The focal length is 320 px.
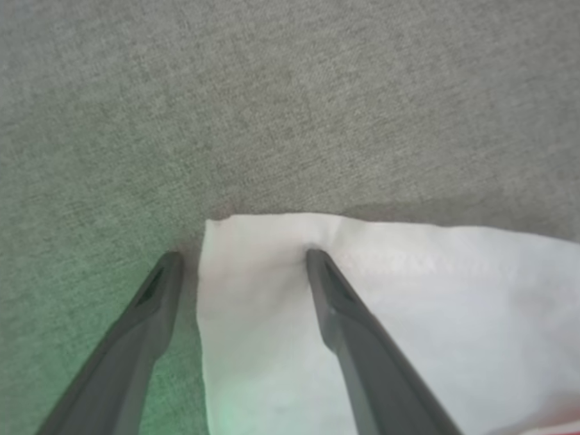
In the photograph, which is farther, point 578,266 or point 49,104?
point 578,266

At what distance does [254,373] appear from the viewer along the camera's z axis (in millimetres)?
100

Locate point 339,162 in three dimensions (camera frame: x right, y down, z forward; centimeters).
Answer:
(1.6, -1.8, 10.2)

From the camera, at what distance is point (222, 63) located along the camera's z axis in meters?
0.094

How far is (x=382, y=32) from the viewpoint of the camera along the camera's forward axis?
0.103 m

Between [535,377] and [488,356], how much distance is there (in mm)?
23

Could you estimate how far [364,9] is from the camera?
102 mm

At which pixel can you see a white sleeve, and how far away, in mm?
(418, 305), 106 mm

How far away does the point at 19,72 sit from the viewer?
0.083 m

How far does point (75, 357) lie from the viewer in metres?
0.091

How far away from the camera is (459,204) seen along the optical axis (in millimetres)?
111

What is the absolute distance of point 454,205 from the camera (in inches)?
4.34

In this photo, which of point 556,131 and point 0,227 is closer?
point 0,227

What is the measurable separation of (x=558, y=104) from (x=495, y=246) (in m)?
0.058

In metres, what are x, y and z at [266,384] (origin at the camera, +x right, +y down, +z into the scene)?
(-0.008, 0.053, 0.100)

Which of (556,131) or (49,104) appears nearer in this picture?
(49,104)

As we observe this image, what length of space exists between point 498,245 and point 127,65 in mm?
131
